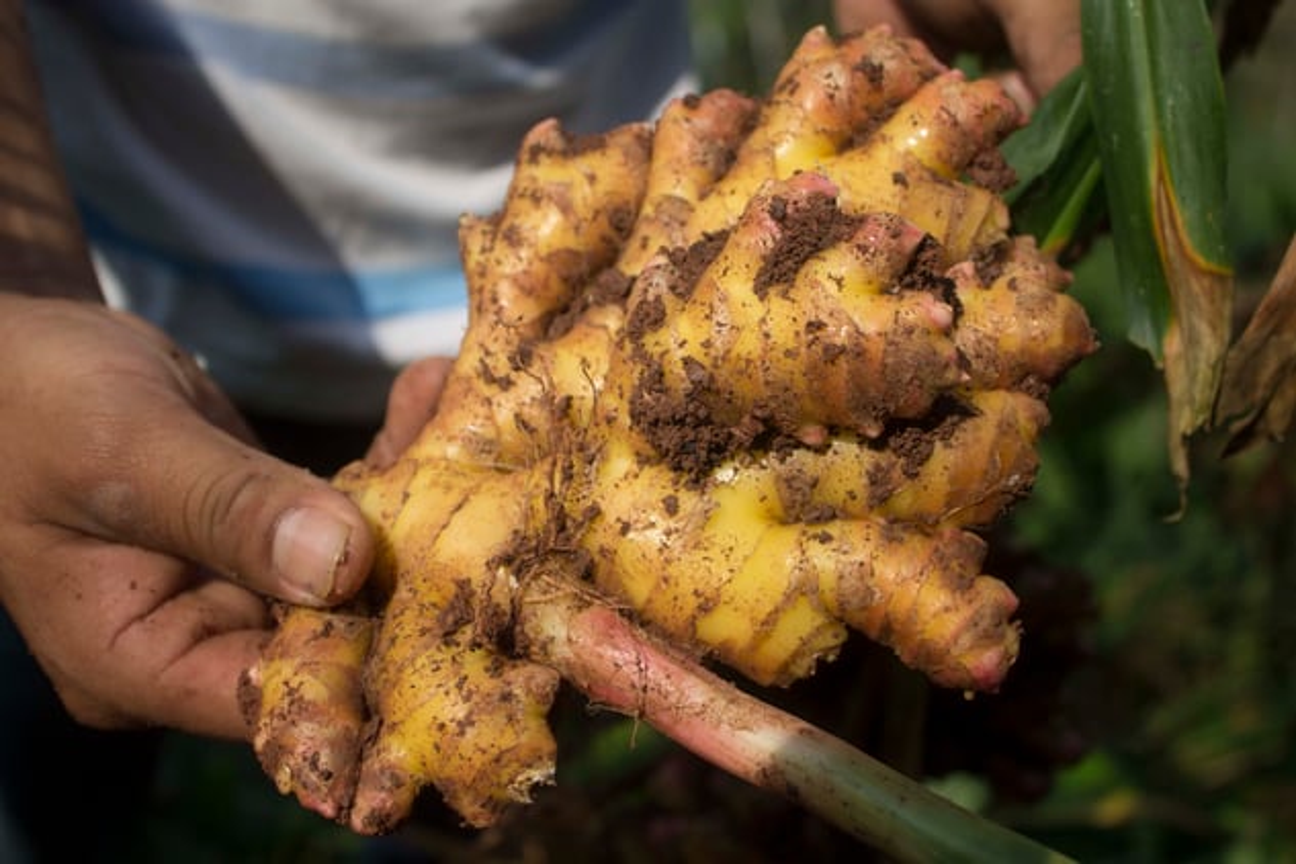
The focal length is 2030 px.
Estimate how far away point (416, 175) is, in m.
0.602
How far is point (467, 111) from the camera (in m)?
0.593
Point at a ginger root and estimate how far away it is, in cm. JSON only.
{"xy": [697, 428], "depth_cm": 42.7}
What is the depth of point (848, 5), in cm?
58.1
